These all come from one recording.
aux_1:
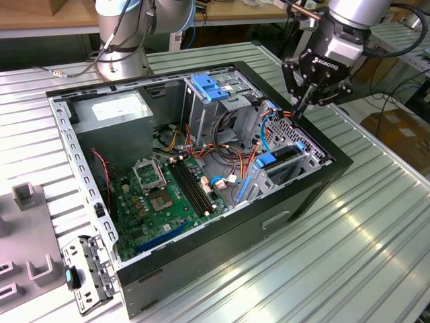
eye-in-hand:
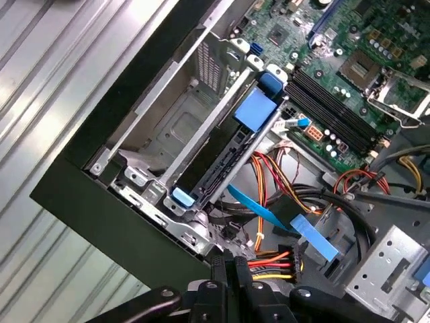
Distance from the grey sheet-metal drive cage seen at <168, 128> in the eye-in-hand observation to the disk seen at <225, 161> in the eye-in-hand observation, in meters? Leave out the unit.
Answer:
0.167
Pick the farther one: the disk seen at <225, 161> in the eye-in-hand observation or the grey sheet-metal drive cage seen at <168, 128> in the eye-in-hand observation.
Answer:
grey sheet-metal drive cage
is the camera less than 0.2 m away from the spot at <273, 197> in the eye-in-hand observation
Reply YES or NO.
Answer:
NO
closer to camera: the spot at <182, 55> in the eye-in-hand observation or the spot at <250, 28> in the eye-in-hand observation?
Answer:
spot at <182, 55> in the eye-in-hand observation
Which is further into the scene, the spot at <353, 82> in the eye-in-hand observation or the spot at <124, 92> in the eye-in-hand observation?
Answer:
spot at <353, 82> in the eye-in-hand observation
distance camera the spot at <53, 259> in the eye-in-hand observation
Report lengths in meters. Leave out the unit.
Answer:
0.346
